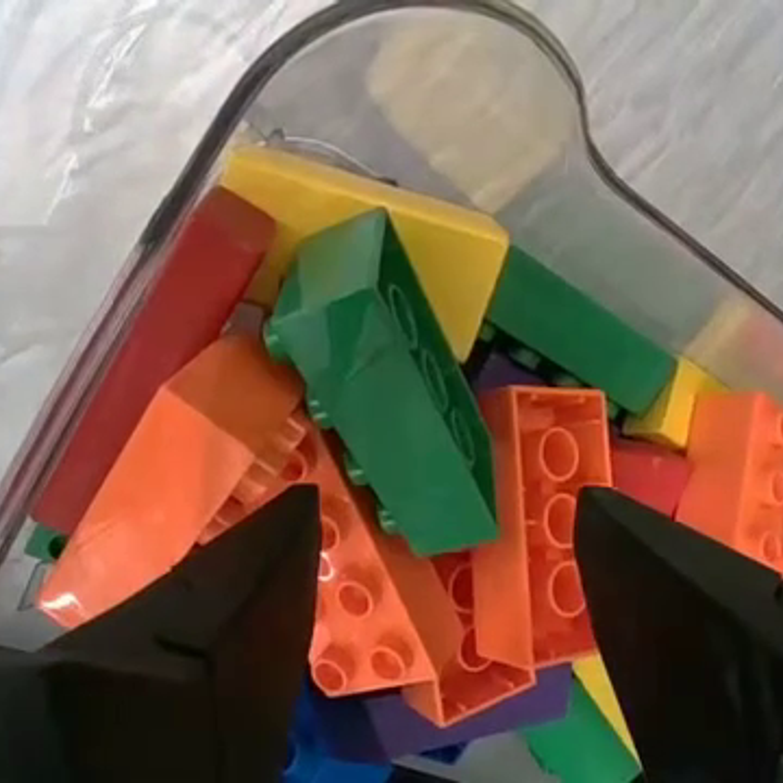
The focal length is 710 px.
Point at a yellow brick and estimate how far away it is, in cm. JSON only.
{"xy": [664, 425], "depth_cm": 19.3}
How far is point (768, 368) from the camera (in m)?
0.26
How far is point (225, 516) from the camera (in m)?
0.13
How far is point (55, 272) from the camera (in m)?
0.18
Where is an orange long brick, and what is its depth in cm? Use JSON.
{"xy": [214, 431], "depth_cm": 11.7}
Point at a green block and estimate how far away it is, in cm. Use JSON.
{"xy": [353, 327], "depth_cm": 11.9}
